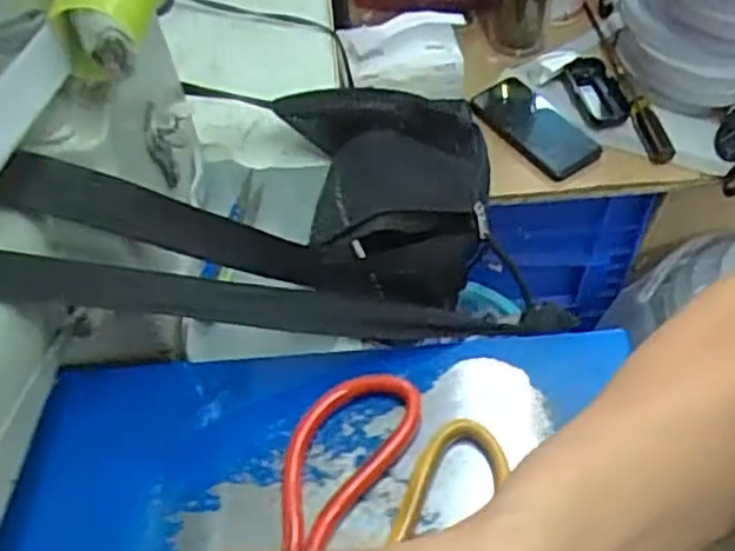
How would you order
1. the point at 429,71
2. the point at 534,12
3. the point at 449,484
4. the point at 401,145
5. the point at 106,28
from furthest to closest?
the point at 534,12, the point at 429,71, the point at 401,145, the point at 449,484, the point at 106,28

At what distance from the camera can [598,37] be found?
1.06 m

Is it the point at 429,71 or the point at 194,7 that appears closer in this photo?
the point at 194,7

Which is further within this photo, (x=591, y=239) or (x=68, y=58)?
(x=591, y=239)

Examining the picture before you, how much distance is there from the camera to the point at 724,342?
31.6 cm

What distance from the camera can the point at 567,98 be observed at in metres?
0.99

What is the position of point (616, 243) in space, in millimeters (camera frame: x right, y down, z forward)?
(341, -44, 1069)

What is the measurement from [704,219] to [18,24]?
36.86 inches

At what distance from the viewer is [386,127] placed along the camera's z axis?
1.791ft

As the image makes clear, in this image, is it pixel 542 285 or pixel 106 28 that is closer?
pixel 106 28

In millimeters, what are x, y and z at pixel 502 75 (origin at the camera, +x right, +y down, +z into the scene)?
(176, -261, 1020)

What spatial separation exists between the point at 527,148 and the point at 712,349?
23.93 inches

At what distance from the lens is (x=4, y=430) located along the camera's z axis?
1.082ft

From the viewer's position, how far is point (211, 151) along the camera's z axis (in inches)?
22.34

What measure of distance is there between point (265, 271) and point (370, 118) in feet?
0.56

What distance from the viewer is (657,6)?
3.258ft

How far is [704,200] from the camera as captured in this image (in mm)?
1010

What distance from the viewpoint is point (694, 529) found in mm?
287

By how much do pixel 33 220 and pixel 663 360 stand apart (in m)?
0.28

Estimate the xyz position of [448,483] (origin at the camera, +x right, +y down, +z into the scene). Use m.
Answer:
(0.040, 0.102, 0.396)

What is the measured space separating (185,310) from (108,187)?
0.219 feet

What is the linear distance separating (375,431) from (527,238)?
67.8 centimetres

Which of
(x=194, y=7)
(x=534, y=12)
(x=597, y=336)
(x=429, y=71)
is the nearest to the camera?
(x=597, y=336)
